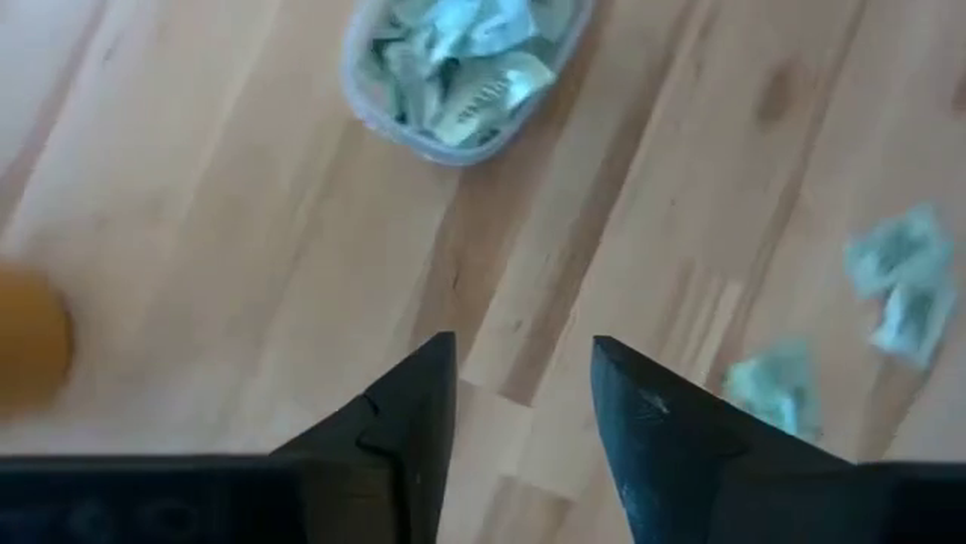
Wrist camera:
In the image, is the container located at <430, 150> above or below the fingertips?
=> Above.
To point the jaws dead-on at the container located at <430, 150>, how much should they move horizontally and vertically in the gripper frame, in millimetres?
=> 39 millimetres left, 31 millimetres up.
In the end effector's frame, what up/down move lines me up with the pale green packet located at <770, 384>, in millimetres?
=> 98 millimetres down.
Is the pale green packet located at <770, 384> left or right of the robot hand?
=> Right.
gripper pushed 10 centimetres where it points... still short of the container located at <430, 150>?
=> Yes.
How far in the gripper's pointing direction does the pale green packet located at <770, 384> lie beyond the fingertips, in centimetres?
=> Approximately 14.5 centimetres.
